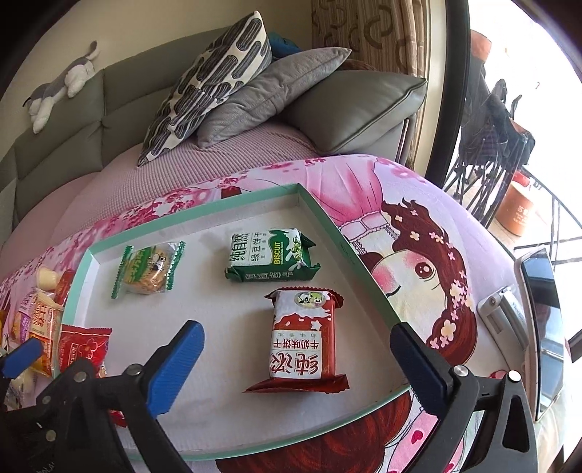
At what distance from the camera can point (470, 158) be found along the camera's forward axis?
77.2 cm

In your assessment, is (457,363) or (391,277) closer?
(457,363)

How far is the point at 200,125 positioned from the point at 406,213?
0.451 m

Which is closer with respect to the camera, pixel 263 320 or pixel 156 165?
pixel 263 320

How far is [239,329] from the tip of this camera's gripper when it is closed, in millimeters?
57

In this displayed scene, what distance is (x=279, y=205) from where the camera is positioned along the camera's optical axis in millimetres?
257

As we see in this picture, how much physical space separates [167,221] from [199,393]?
7.31 inches

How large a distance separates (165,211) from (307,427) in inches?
11.94

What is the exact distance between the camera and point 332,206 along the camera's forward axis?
264 millimetres

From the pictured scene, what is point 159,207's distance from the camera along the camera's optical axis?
0.927 feet

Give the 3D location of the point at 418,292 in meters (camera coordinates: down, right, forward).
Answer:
(0.031, 0.109, 0.174)

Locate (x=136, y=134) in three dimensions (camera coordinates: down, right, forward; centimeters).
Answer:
(-48.7, -62.9, 62.6)

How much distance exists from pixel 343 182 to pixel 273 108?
28.4 cm

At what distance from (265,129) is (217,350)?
18.94 inches

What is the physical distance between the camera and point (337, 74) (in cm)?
39.0

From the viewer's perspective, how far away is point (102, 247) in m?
0.204

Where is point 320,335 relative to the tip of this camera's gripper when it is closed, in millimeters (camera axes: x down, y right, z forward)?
(12, 15, 2)

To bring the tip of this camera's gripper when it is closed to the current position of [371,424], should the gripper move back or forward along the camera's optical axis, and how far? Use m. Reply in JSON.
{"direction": "back", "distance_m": 0.021}

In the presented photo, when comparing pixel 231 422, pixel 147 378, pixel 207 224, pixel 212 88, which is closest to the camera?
pixel 147 378

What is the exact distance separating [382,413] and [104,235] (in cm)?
40.3

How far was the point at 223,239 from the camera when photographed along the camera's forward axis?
0.232m

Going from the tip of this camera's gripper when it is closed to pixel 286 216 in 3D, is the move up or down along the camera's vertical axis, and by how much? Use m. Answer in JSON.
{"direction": "up", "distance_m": 0.083}

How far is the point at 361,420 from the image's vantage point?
0.111 metres

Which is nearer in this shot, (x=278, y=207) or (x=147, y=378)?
(x=147, y=378)

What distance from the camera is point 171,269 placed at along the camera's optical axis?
193 mm

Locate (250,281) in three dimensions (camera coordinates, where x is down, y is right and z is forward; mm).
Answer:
(20, -37, 186)

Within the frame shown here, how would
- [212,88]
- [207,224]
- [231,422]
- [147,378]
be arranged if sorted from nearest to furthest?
[147,378] < [231,422] < [207,224] < [212,88]
